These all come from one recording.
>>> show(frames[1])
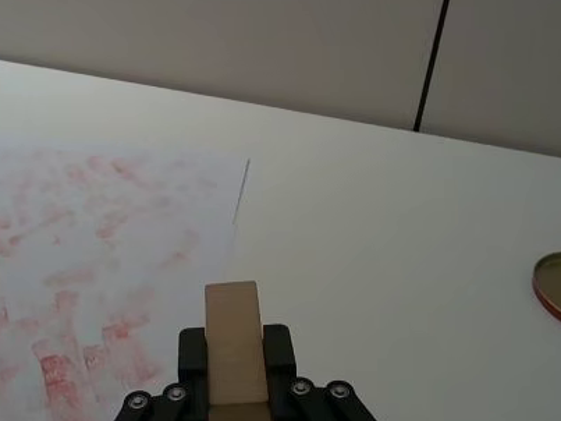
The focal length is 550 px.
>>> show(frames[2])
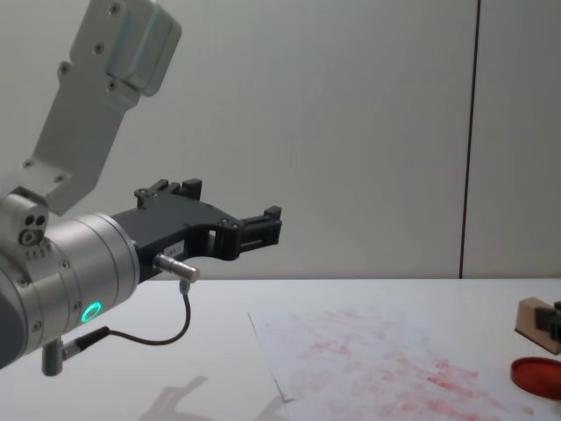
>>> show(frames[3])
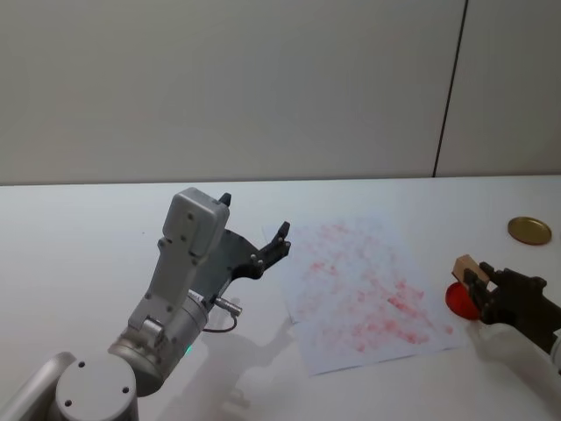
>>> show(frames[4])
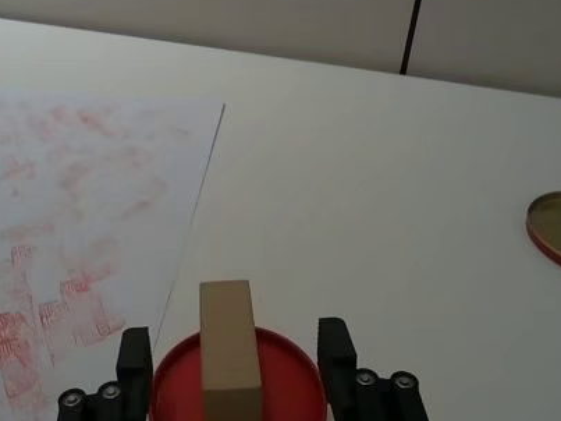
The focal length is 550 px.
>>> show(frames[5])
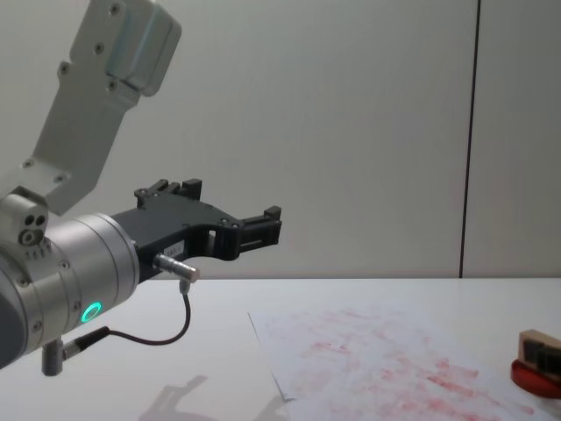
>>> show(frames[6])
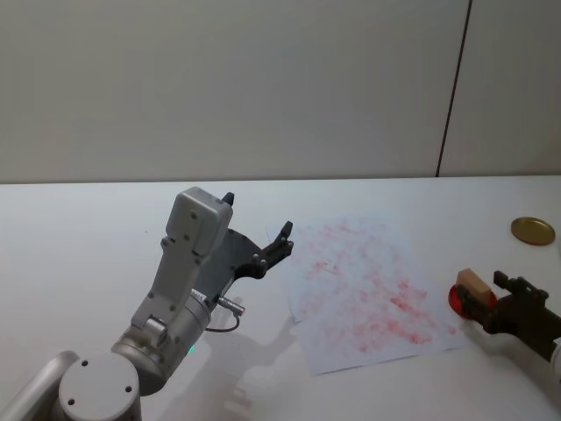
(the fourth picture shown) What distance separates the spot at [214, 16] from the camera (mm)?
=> ~460 mm.
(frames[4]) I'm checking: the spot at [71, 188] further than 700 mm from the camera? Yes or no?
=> No.
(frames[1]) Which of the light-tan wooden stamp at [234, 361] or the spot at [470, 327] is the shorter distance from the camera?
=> The light-tan wooden stamp at [234, 361].
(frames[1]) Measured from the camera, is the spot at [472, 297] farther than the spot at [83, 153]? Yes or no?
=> No.
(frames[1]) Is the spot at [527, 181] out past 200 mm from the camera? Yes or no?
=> Yes.
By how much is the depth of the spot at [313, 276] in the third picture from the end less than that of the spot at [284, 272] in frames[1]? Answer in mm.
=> 51 mm.
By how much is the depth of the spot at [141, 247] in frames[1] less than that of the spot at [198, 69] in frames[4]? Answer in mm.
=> 112 mm.
